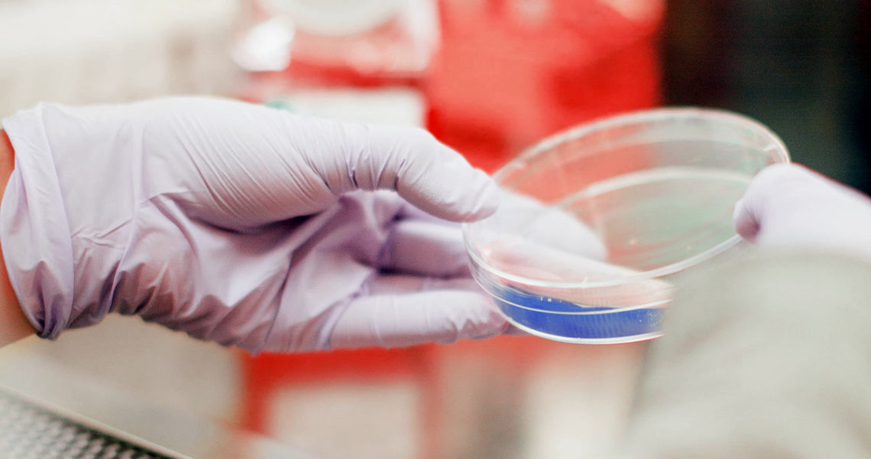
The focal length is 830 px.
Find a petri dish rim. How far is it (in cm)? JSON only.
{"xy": [626, 122], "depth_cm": 25.0}
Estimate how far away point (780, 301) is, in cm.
12.8
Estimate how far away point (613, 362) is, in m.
0.294
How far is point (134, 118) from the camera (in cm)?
19.9
